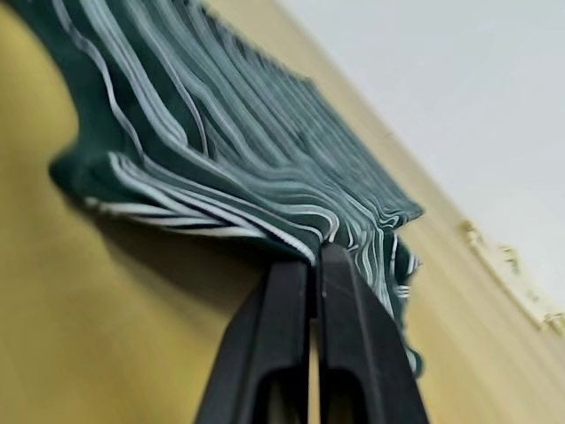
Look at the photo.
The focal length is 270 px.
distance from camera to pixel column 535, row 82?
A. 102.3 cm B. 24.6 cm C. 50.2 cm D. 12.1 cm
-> C
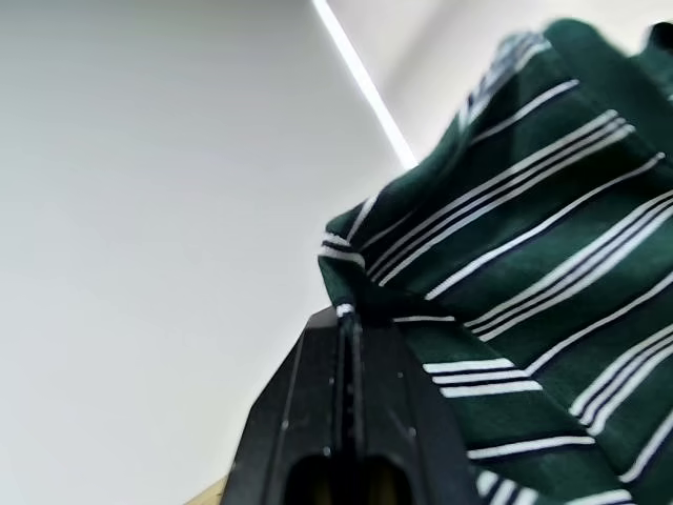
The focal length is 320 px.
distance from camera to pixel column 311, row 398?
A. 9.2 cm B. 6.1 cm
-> B
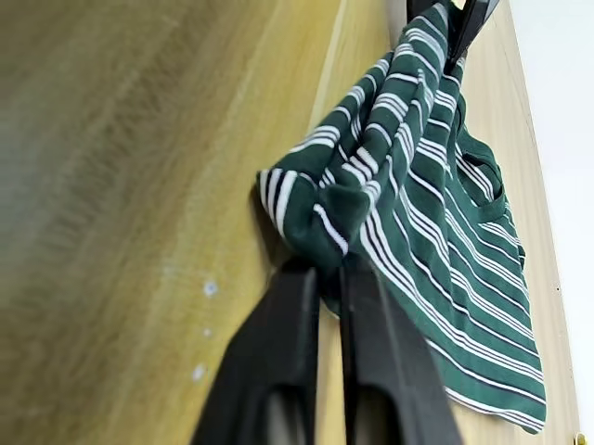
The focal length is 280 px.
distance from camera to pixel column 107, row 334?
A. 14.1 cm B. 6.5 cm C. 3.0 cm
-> B
